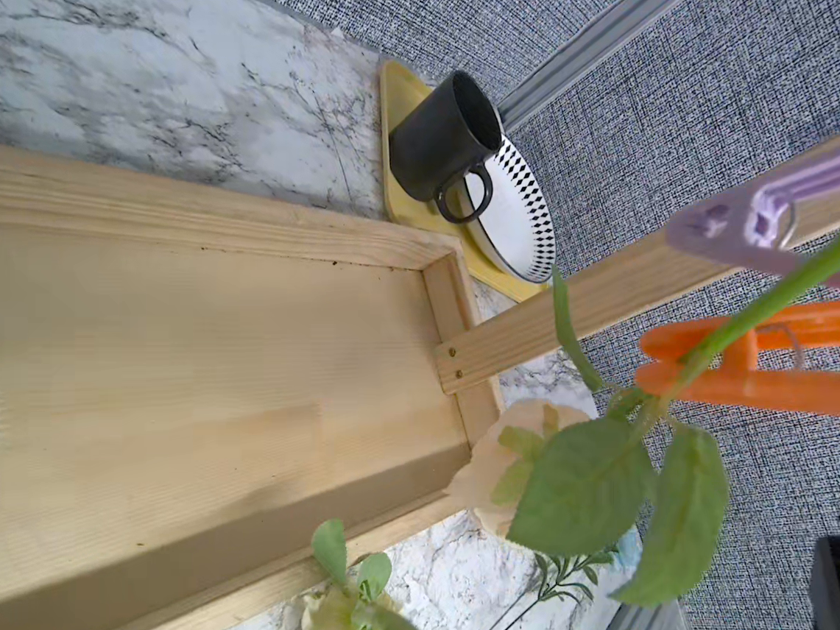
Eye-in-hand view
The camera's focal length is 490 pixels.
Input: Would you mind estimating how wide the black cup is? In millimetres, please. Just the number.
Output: 119
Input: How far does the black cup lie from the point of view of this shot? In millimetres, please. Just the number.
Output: 474
